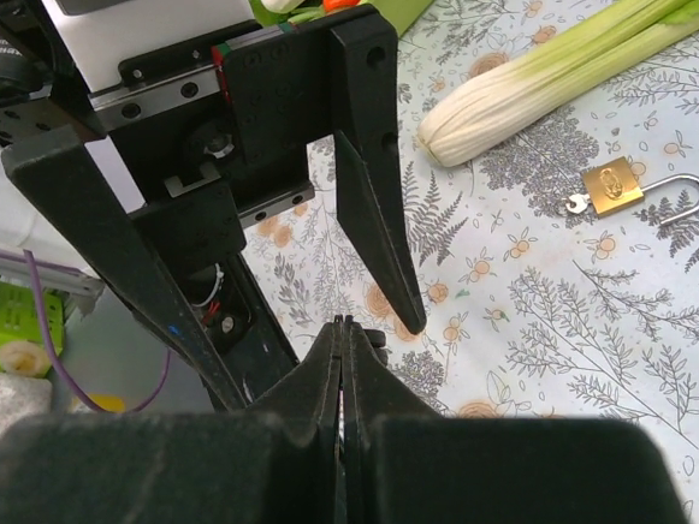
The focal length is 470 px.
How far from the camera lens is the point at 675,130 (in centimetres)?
33.2

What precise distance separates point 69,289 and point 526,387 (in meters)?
0.800

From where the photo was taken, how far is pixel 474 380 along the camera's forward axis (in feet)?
1.198

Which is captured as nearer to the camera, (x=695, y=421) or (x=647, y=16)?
(x=695, y=421)

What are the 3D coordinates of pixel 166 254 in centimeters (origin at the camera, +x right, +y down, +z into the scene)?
(-7.8, -0.3, 20.0)

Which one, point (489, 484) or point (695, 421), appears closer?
point (489, 484)

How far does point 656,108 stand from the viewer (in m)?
0.345

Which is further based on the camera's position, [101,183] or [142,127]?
[142,127]

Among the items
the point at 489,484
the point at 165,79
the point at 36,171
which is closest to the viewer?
the point at 489,484

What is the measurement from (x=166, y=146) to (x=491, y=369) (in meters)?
0.285

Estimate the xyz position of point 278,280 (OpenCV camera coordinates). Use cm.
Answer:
(-8.2, 2.2, 54.4)

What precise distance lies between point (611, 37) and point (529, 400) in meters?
0.276

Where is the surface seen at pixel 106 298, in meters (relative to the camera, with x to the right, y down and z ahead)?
(-0.422, 0.064, 0.814)

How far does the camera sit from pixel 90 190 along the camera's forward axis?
0.460 feet

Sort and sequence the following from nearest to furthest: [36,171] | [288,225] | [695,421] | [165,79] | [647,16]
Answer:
[36,171] < [165,79] < [695,421] < [647,16] < [288,225]

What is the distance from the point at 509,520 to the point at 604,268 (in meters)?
0.348

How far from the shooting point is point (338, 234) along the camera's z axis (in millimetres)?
506

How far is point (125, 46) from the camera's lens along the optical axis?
143 millimetres

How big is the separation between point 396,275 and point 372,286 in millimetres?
261

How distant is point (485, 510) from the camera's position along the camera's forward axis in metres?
0.030

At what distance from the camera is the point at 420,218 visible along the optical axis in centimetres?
44.8

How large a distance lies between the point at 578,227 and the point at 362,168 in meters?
0.240

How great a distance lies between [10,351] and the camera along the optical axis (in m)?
0.805
